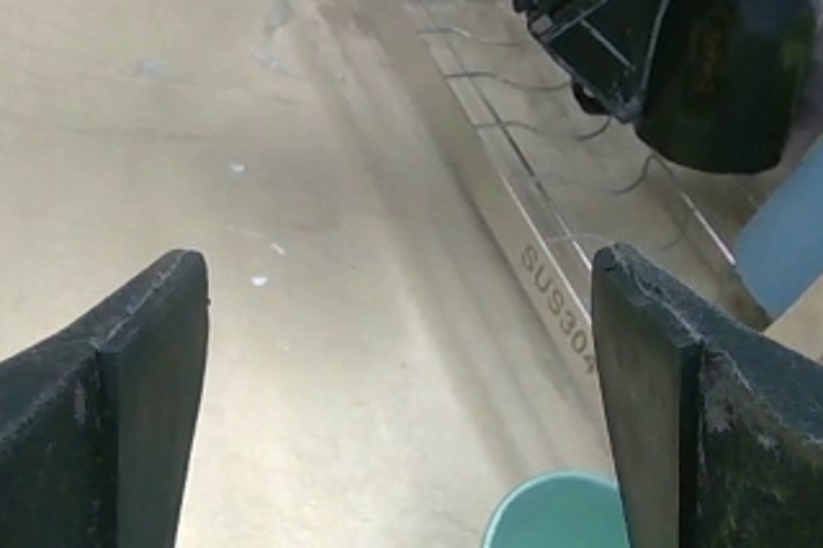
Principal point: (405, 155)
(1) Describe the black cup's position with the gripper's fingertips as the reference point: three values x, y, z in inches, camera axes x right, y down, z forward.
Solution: [6.1, -3.0, 12.4]
